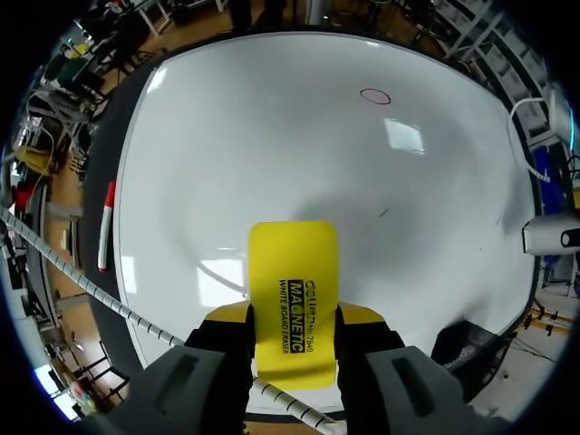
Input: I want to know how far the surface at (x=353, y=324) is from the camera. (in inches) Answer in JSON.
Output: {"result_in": 2.9}
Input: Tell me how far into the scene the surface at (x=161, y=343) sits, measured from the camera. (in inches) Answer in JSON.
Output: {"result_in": 6.7}
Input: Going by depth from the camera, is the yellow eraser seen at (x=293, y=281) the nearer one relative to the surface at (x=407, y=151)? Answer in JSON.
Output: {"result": true}
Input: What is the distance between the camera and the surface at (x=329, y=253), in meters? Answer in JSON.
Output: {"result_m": 0.096}
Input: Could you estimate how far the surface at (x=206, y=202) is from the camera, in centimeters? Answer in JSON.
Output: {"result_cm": 18.1}
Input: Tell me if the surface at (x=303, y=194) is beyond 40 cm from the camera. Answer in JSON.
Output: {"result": false}
